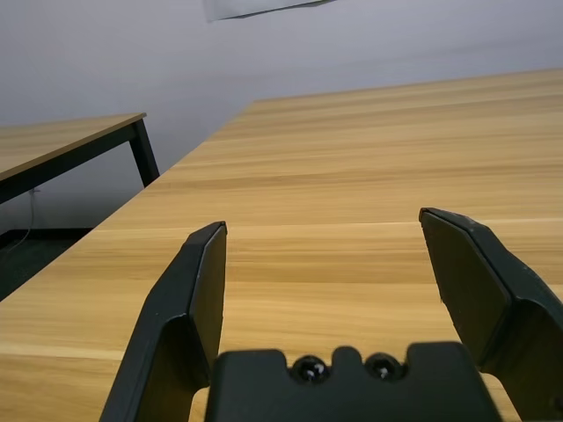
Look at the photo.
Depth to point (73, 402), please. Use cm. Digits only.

17.6

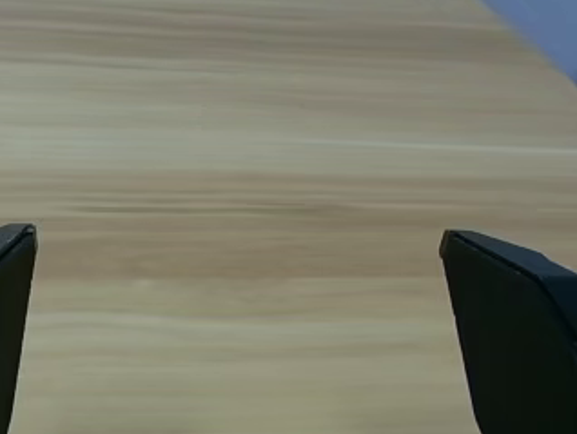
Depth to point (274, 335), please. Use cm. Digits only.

22.8

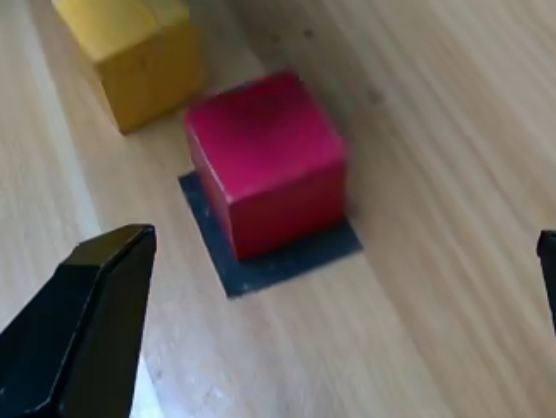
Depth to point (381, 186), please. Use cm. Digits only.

24.8

